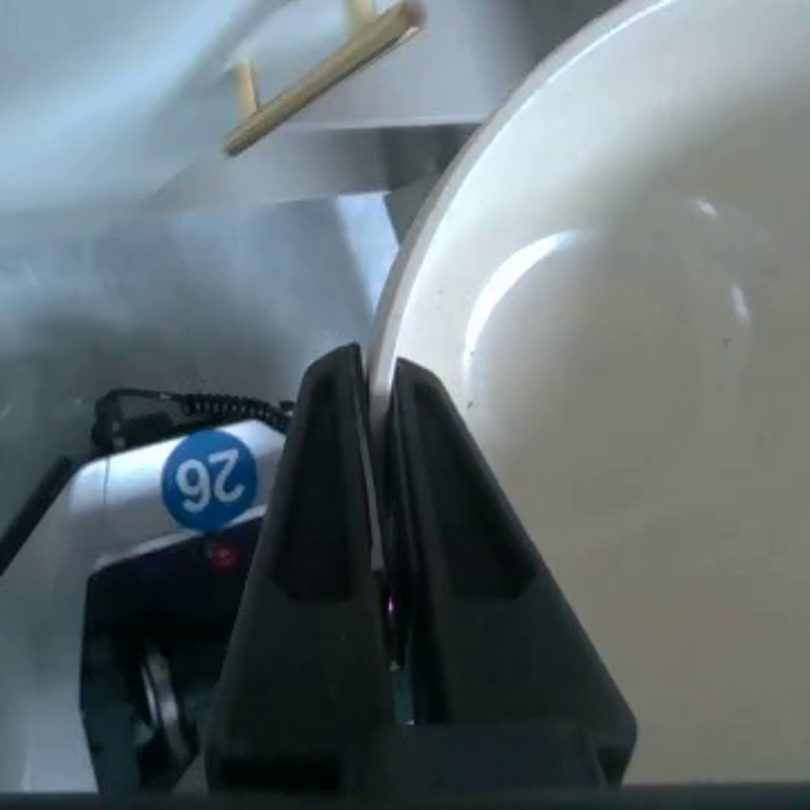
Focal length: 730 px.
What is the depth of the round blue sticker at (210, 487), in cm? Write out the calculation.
Physical size ≈ 9.7 cm
Edges: (210, 430), (210, 529)
Size in the image = 529 - 430 = 99 px
Depth = focal length × physical size / size in the image = 730 × 9.7 / 99 = 71.5 cm
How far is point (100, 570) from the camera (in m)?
0.671
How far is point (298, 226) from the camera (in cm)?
100.2
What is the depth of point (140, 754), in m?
0.722
